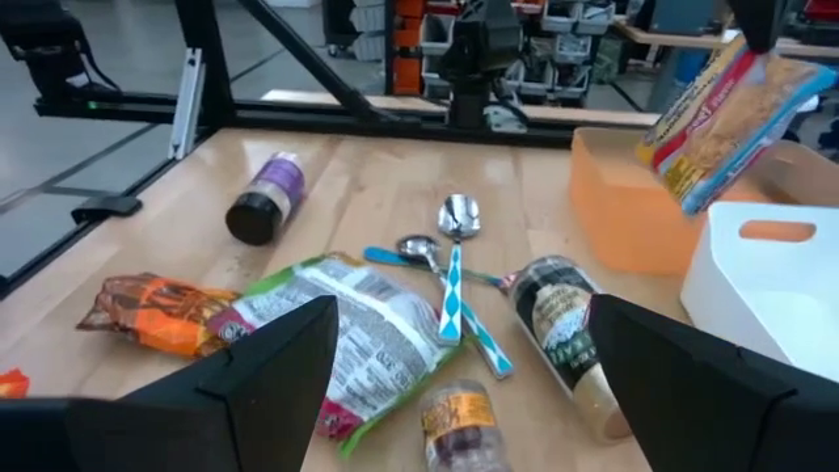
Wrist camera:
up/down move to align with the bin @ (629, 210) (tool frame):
Down by 4 centimetres.
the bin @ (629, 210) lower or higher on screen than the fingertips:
Higher.
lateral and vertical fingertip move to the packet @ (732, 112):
Right by 24 centimetres, up by 3 centimetres.
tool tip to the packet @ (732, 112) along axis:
26 centimetres.
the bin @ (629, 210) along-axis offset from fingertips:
23 centimetres.
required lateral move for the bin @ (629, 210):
Right.
